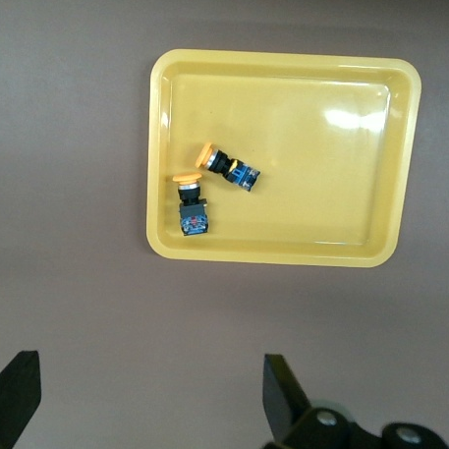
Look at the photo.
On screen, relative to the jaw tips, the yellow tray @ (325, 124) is higher.
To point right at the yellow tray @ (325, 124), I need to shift 20.6 centimeters right and 15.1 centimeters up.
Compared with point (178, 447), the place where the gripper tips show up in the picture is higher.
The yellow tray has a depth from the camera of 50.0 centimeters.
